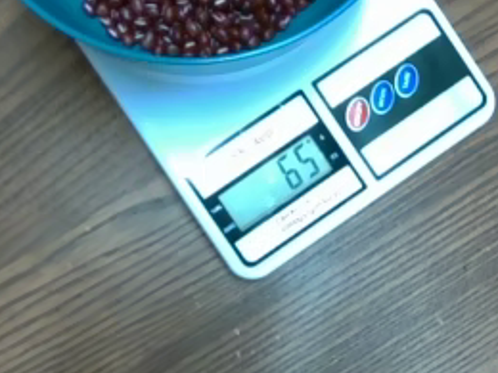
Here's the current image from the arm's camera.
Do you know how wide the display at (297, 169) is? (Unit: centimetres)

~2.1 cm

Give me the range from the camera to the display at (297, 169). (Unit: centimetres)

~29.0 cm

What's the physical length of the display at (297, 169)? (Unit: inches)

~2.1 in

